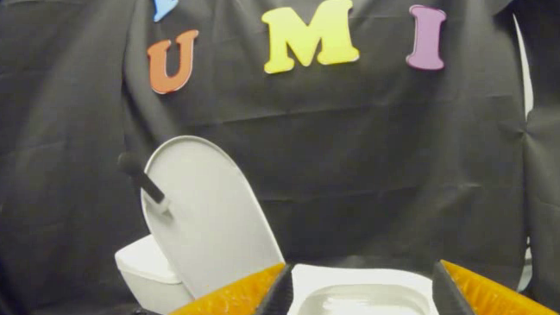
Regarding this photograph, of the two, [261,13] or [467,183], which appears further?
[261,13]

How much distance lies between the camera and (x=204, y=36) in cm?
124.9

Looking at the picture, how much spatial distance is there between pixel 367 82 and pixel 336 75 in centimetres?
13.0

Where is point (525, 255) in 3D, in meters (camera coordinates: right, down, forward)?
(0.898, 0.452, 0.685)

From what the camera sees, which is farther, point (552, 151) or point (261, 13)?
point (261, 13)

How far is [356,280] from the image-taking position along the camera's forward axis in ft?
1.991

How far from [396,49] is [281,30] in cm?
49.4

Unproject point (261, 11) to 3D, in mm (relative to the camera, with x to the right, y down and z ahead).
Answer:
(-143, -750, 1112)

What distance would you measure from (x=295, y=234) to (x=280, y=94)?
735 millimetres

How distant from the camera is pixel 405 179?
3.445ft

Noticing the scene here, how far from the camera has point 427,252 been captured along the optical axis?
1049mm

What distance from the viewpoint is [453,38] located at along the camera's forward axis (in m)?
0.837

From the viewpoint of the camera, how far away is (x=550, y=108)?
54.1cm

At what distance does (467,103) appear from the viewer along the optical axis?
85.8cm

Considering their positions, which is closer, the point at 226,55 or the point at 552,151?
the point at 552,151

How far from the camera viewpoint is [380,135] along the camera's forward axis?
1.049 metres

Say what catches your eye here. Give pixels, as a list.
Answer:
- white lid (210, 216)
- short dark handle (141, 177)
- tank (149, 272)

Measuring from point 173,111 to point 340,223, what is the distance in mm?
1072
